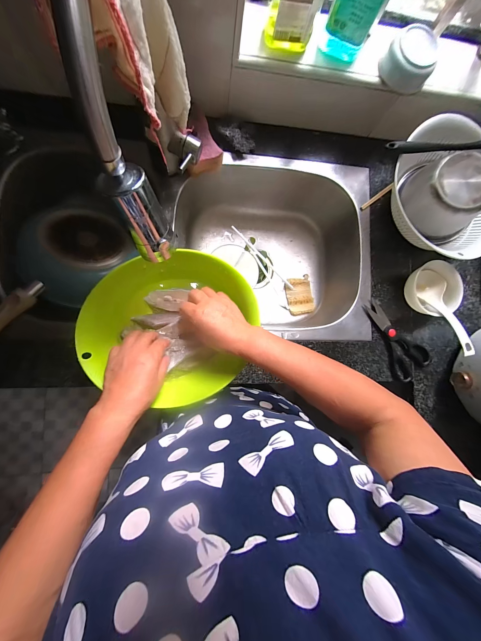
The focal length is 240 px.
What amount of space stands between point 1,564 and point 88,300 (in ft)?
0.99

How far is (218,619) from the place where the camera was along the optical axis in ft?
0.50

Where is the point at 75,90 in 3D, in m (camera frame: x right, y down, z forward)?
(-0.115, -0.159, 0.169)

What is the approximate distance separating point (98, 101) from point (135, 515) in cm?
32.6

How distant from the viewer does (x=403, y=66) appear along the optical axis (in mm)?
441

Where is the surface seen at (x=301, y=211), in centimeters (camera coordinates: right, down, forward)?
(17.1, -30.2, 67.0)

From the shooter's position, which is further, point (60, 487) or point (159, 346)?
point (159, 346)

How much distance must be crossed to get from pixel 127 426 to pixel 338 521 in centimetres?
25.4

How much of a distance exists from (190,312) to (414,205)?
21.77 inches

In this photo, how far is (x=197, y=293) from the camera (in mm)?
394

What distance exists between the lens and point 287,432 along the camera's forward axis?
0.23 meters

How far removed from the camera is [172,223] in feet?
1.67

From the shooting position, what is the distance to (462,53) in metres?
0.50

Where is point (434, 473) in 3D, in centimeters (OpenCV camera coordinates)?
(16.9, 13.3, 20.4)

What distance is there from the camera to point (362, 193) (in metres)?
0.57

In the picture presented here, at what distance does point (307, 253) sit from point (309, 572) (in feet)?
2.23

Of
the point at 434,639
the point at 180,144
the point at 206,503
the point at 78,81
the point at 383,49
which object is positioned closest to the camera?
the point at 434,639

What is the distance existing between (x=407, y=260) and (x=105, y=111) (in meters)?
0.63

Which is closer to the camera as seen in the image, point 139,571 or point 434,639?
point 434,639

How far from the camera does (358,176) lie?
583 mm

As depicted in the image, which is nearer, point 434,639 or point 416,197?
point 434,639

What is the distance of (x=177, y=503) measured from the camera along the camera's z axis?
207mm

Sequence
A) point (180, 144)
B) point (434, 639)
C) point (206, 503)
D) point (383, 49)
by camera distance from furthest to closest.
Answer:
point (383, 49)
point (180, 144)
point (206, 503)
point (434, 639)
